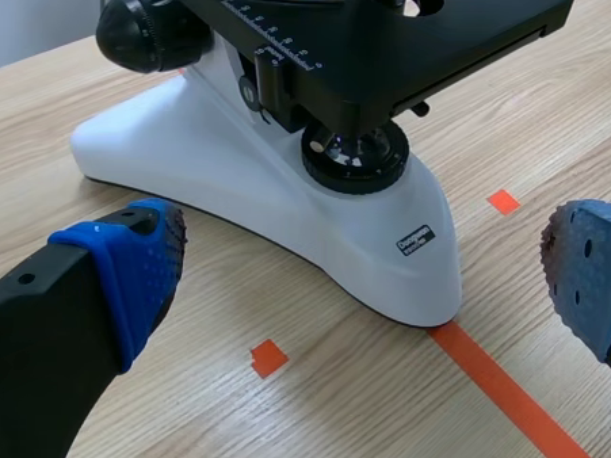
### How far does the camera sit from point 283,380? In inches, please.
12.5

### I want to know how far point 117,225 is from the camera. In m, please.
0.103

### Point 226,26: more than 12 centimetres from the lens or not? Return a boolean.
True

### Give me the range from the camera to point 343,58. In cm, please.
20.5

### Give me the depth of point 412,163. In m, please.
0.328

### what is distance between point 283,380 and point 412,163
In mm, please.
153

